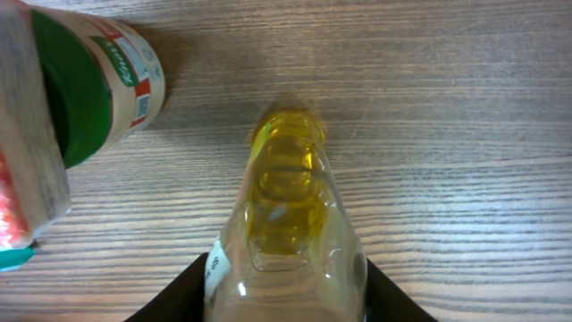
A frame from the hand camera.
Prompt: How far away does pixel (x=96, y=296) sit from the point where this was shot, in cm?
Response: around 25 centimeters

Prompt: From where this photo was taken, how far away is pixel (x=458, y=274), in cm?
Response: around 23 centimeters

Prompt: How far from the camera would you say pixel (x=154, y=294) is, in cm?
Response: around 25 centimeters

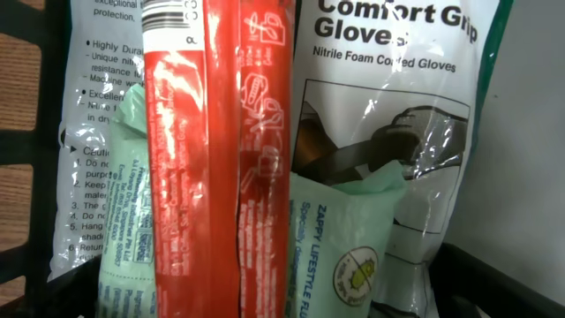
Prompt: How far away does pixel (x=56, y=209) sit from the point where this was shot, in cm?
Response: around 9 centimeters

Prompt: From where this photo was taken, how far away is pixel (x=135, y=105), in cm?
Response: around 7 centimeters

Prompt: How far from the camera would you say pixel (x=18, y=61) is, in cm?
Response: around 8 centimeters

